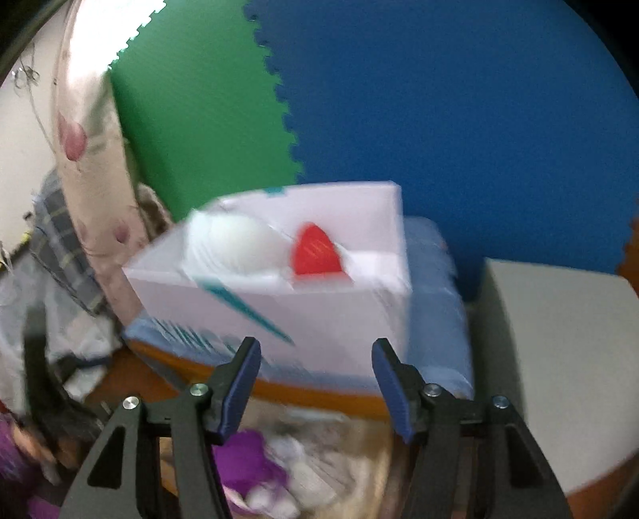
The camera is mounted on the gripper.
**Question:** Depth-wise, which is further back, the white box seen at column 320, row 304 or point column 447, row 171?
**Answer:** point column 447, row 171

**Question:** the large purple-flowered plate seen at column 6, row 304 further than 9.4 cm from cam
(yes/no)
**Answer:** large purple-flowered plate not visible

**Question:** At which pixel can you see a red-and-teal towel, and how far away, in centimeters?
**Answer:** not in this picture

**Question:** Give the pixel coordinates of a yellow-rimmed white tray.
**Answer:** no yellow-rimmed white tray visible

